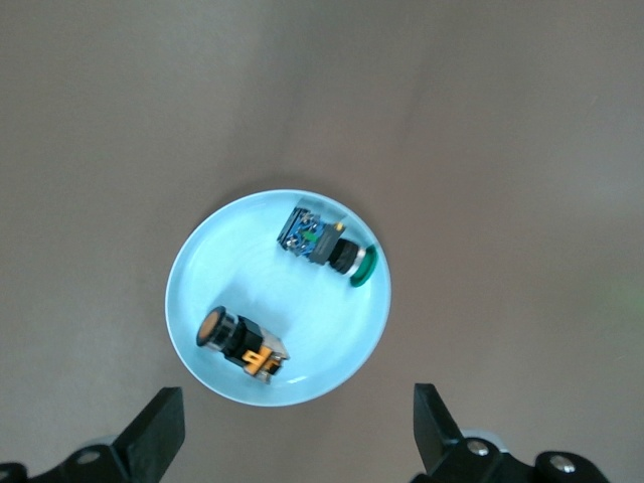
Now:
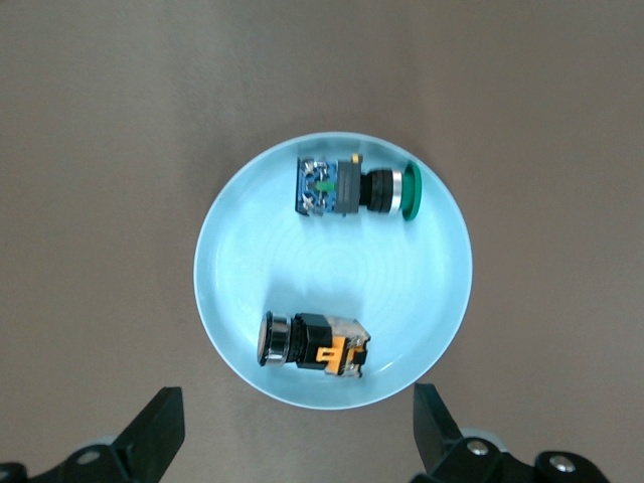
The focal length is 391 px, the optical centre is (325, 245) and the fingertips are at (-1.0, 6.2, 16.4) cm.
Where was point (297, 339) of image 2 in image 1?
[236, 337]
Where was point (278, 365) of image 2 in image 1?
[210, 351]
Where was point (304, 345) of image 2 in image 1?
[239, 344]
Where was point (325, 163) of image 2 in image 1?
[318, 220]
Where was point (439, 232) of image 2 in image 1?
[368, 301]
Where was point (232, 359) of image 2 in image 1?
[174, 330]
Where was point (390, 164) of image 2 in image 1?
[359, 241]
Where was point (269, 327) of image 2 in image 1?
[220, 320]
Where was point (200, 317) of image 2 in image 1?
[166, 287]
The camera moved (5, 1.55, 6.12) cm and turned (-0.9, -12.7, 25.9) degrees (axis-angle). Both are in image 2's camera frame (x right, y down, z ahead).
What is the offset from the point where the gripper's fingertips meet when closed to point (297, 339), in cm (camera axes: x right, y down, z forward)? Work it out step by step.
Same point in image 1: (236, 337)
Lens distortion: small
With the camera's turn undone = (236, 337) rotated by (0.9, 12.7, -25.9) degrees = (368, 340)
Parallax in x = 368 − 297 = 71 px
Pixels from centre = 368 − 325 = 43 px
Depth = (focal length × move right − pixels from centre × move ahead) / parallax = (391 × 5 − 43 × 6.12) / 71 = (1955 − 263.16) / 71 = 1691.84 / 71 = 23.8 cm
Right of the camera = (x − centre x) × depth / focal length = (297 − 325) × 23.8 / 391 = -1.7 cm
Down from the camera = (y − centre y) × depth / focal length = (339 − 245) × 23.8 / 391 = 5.7 cm
Offset = (right, down, depth) − fingertips = (-1.7, 5.7, 23.8) − (-1.0, 6.2, 16.4) = (-0.7, -0.5, 7.4) cm
Between the fingers? no
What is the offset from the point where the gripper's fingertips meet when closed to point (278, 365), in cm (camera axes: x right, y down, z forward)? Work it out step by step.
Same point in image 1: (210, 351)
Lens distortion: small
With the camera's turn undone = (210, 351) rotated by (0.9, 12.7, -25.9) degrees = (351, 361)
Parallax in x = 351 − 278 = 73 px
Pixels from centre = 351 − 325 = 26 px
Depth = (focal length × move right − pixels from centre × move ahead) / parallax = (391 × 5 − 26 × 6.12) / 73 = (1955 − 159.12) / 73 = 1795.88 / 73 = 24.6 cm
Right of the camera = (x − centre x) × depth / focal length = (278 − 325) × 24.6 / 391 = -3.0 cm
Down from the camera = (y − centre y) × depth / focal length = (365 − 245) × 24.6 / 391 = 7.5 cm
Offset = (right, down, depth) − fingertips = (-3.0, 7.5, 24.6) − (-1.0, 6.2, 16.4) = (-2.0, 1.3, 8.2) cm
Between the fingers? no
